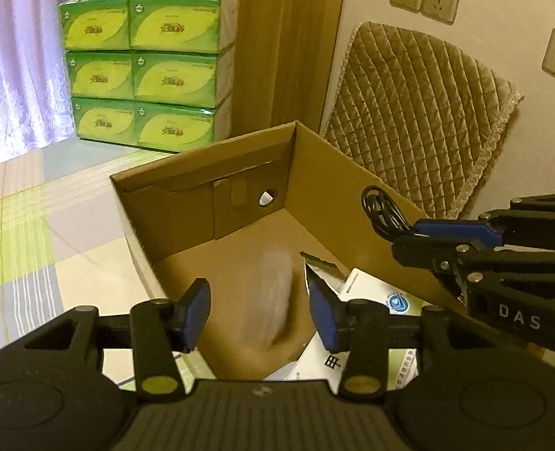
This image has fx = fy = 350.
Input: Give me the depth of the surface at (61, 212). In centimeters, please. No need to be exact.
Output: roughly 41 centimeters
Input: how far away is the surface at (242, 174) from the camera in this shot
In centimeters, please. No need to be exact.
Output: roughly 37 centimeters
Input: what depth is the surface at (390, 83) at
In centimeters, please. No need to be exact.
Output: roughly 70 centimeters
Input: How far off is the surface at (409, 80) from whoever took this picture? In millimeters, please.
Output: roughly 663 millimeters
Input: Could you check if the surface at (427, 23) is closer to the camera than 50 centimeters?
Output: no
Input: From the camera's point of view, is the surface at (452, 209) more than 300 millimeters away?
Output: yes
